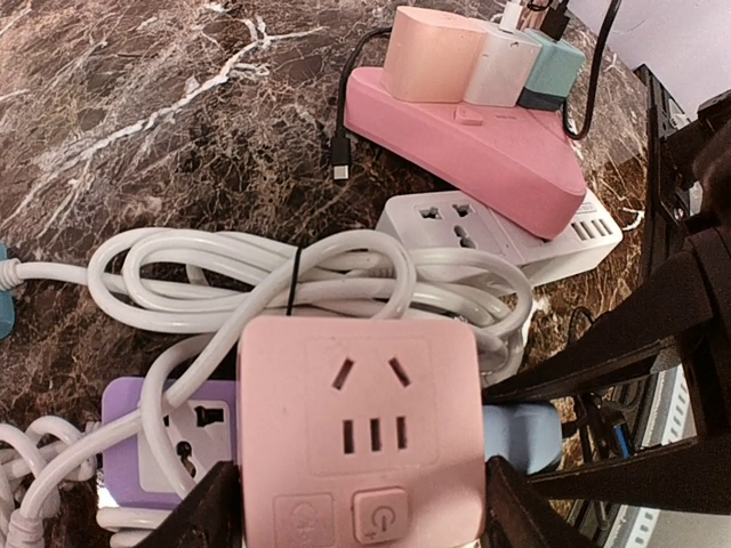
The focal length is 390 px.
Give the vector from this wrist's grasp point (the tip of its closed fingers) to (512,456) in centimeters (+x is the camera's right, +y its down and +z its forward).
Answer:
(4.5, 0.1, 1.2)

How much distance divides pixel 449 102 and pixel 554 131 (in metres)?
0.061

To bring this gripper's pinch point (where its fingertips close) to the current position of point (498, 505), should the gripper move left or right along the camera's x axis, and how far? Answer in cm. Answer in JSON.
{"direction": "right", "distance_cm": 3.1}

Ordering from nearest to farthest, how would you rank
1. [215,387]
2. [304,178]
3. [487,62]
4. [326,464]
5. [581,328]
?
1. [326,464]
2. [215,387]
3. [487,62]
4. [304,178]
5. [581,328]

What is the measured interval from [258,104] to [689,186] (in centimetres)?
46.0

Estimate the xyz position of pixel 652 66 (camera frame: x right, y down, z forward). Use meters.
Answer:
(0.463, -0.325, 0.428)

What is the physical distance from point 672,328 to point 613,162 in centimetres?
30.1

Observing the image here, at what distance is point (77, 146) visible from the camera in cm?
16.0

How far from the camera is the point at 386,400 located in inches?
3.27

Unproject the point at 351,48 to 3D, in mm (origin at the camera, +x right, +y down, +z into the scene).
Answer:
(-3, -150, 230)

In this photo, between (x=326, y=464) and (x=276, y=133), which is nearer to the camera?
(x=326, y=464)

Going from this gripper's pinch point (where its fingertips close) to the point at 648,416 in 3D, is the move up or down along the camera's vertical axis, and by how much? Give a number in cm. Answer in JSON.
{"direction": "down", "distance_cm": 5.7}

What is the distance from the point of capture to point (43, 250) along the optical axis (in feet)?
0.471

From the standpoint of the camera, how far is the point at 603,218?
20.2 centimetres

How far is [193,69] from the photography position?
0.627 feet

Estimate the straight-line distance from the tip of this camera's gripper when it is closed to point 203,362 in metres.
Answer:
0.064

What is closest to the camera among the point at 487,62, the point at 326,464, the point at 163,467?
the point at 326,464

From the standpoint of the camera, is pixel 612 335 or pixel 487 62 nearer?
pixel 612 335

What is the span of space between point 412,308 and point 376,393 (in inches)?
2.49

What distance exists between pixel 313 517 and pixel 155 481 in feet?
0.236

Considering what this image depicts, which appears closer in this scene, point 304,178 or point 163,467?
point 163,467

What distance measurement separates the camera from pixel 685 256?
0.075m

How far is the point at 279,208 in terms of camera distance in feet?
0.613

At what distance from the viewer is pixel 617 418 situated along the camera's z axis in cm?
10.6

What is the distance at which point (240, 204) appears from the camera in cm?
18.1

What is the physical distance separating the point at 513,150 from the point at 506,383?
107 millimetres

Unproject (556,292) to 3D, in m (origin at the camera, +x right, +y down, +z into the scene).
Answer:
(0.130, 0.011, 0.231)
